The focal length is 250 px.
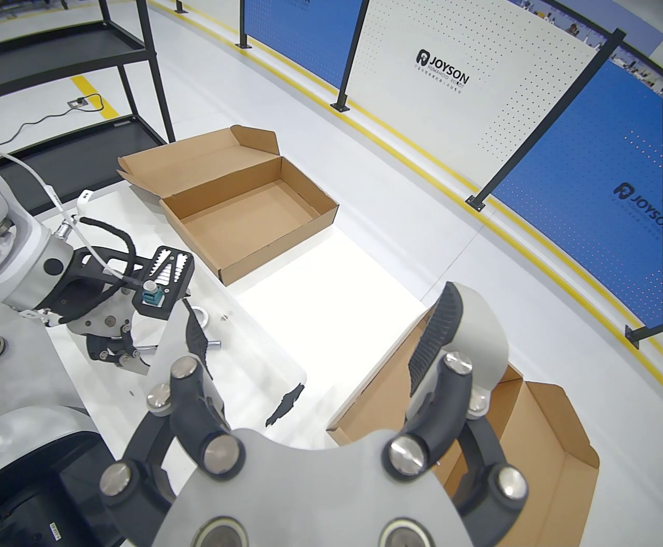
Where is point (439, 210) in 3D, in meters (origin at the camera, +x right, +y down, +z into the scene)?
(0.890, -0.547, 1.811)

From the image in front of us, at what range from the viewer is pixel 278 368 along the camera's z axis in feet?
1.46

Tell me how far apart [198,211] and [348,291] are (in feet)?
1.30

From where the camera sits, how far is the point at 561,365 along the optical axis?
4.601ft

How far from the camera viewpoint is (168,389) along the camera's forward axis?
0.261 ft

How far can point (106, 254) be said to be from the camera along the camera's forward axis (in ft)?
0.73

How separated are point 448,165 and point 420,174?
219 mm

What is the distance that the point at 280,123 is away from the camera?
1.97 m

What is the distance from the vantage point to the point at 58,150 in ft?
2.96

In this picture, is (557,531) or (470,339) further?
(557,531)

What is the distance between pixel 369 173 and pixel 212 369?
182.0cm

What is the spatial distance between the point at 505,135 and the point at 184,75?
8.817 ft

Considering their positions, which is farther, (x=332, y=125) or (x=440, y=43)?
(x=332, y=125)

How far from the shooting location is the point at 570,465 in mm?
430

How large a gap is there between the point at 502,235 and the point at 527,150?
24.20 inches

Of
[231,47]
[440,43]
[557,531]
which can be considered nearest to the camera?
[557,531]

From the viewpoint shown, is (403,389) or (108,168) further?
(108,168)

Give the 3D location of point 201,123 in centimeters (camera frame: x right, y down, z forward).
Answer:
(-88.9, -119.7, 176.1)

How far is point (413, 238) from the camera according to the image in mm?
1610

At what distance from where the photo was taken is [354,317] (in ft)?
1.71

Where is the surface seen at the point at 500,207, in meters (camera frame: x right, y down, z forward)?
(1.368, -0.583, 1.795)

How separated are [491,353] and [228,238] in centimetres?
55.7

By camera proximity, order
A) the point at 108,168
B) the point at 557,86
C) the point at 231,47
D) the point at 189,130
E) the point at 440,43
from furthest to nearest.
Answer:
1. the point at 231,47
2. the point at 189,130
3. the point at 440,43
4. the point at 557,86
5. the point at 108,168
